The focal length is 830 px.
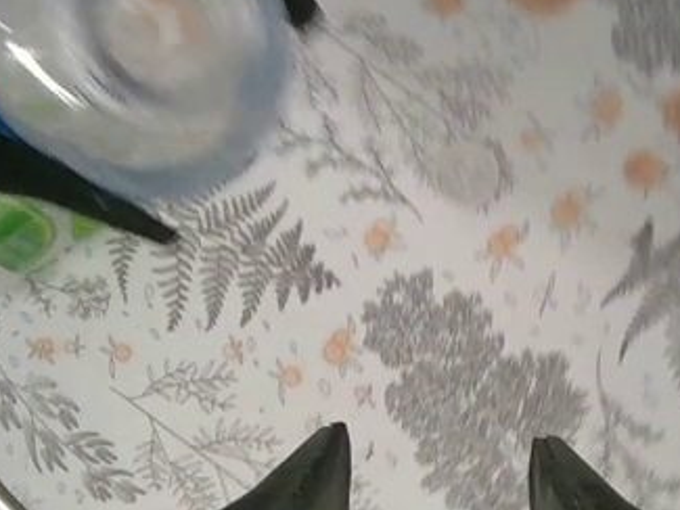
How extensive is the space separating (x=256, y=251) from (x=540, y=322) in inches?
5.85

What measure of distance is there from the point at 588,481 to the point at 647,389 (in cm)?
28.7

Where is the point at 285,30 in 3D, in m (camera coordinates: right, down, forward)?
(-0.011, -0.047, 0.182)

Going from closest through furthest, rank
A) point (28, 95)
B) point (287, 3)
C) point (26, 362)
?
1. point (28, 95)
2. point (287, 3)
3. point (26, 362)

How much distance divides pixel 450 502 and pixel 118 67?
10.99 inches

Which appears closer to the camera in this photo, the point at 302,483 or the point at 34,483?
the point at 302,483

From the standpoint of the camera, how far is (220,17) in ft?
0.552

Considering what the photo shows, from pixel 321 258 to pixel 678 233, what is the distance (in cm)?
17.8

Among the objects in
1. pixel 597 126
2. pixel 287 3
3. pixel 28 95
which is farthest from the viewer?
pixel 597 126

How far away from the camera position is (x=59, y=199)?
0.186 m

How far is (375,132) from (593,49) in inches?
4.72

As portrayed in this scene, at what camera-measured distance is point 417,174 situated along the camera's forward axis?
424mm

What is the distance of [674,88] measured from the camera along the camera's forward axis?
408mm

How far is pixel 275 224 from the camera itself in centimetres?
43.3

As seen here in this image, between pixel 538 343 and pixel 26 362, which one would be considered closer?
pixel 538 343

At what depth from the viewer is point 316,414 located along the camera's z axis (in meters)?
0.403

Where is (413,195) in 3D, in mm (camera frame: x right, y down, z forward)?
(38, -30, 421)

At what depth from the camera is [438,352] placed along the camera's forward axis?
39.8cm

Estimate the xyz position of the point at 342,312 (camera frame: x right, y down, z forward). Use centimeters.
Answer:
(0.2, 2.9, 41.3)

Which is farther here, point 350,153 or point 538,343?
point 350,153

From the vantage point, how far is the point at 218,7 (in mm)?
168

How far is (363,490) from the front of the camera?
388 mm

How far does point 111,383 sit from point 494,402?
0.635 feet
